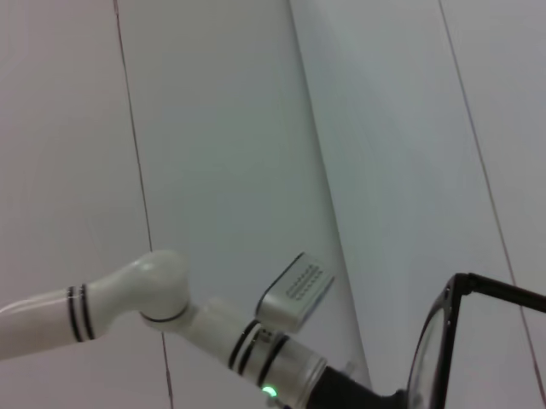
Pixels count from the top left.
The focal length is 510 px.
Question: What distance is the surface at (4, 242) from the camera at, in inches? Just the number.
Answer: 32.5

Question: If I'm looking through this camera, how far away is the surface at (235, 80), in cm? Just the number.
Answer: 104.5

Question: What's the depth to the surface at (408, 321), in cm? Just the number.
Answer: 90.9

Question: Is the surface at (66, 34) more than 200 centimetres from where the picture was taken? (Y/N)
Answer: N

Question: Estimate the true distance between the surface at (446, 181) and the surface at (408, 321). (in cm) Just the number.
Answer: 26.6

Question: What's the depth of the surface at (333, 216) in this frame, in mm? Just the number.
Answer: 1090

